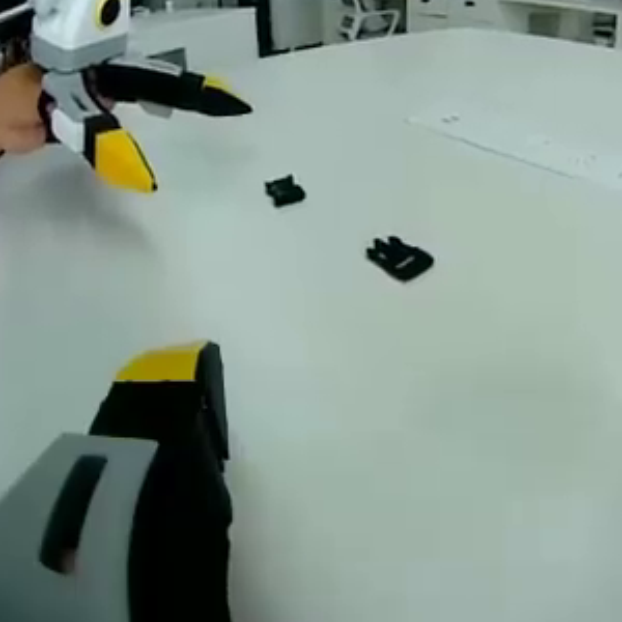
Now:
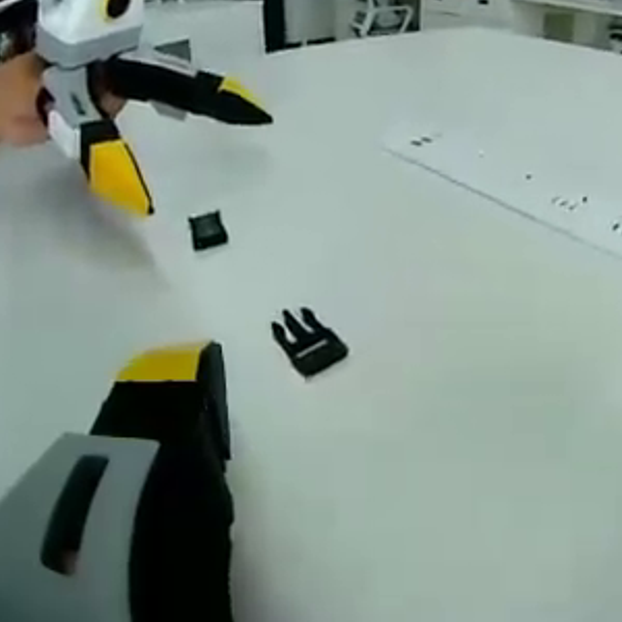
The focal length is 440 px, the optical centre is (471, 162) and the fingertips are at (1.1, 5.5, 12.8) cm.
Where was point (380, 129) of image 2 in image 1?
[383, 118]
